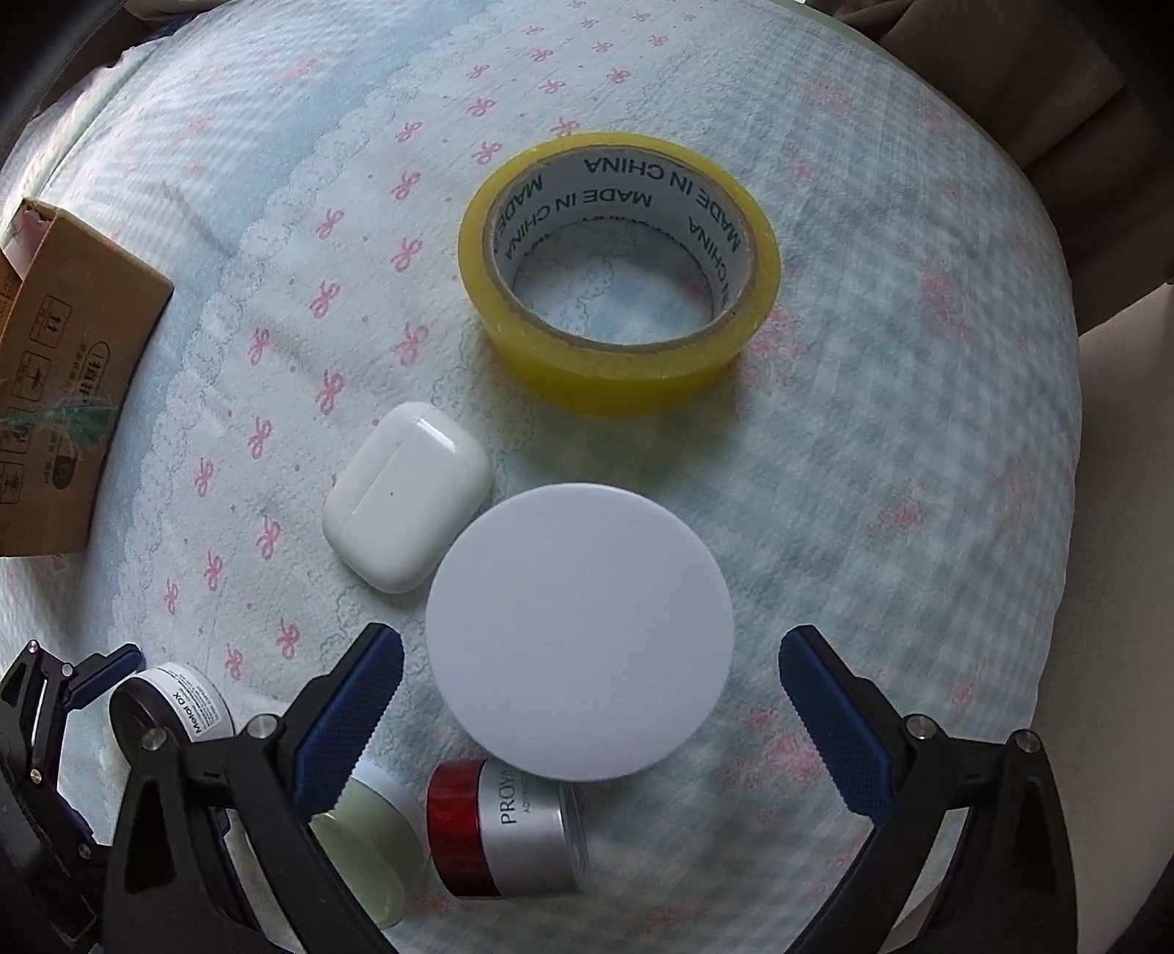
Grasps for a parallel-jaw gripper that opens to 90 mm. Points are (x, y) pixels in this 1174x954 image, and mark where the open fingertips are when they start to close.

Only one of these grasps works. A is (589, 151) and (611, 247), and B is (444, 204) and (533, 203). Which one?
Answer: A

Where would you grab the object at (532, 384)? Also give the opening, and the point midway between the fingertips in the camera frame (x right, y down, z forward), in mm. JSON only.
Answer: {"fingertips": [[450, 266], [547, 271]], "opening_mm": 35, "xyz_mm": [-31, -81, 138]}

